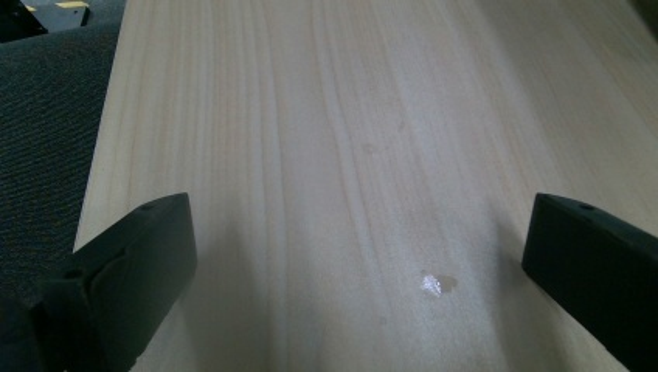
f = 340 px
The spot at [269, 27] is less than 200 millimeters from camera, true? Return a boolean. true
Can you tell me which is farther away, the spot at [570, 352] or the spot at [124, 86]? the spot at [124, 86]
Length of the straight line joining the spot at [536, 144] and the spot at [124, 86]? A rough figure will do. roughly 151 millimeters
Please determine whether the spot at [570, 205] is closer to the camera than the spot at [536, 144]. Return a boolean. true
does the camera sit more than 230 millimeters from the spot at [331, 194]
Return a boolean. false
